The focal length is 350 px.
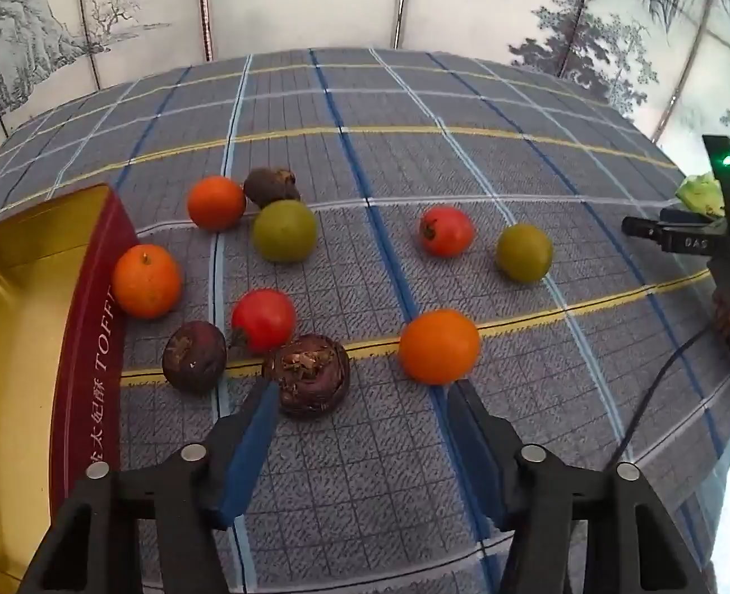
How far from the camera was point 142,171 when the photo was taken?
0.198 metres

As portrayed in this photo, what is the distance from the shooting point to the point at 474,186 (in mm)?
205

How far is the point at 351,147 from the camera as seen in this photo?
0.225 metres

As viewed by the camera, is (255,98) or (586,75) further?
(586,75)

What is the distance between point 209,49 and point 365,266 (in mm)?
899

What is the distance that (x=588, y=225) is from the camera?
19.6 centimetres

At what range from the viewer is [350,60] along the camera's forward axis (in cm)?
44.5

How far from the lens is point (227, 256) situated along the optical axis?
150mm

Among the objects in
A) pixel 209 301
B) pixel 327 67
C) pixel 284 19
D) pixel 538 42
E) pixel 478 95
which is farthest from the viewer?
pixel 538 42

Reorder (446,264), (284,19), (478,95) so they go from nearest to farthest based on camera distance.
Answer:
(446,264), (478,95), (284,19)

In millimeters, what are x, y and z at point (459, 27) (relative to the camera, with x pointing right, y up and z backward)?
(266, 751, -719)

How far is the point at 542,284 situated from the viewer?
153 millimetres

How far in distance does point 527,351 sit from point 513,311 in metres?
0.019

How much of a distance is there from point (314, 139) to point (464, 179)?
111 millimetres

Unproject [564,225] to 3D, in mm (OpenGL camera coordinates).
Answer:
(127, 45, -190)

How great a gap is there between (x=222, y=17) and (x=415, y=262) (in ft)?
2.963

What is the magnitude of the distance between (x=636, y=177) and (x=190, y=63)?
100.7 centimetres

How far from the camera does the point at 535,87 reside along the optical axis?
493mm

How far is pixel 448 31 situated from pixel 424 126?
0.776 m

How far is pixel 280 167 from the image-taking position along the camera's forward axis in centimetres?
20.1

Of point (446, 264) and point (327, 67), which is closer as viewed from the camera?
point (446, 264)

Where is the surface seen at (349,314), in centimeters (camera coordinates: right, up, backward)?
(-0.6, -0.7, -13.3)

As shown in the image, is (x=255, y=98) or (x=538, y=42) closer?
(x=255, y=98)
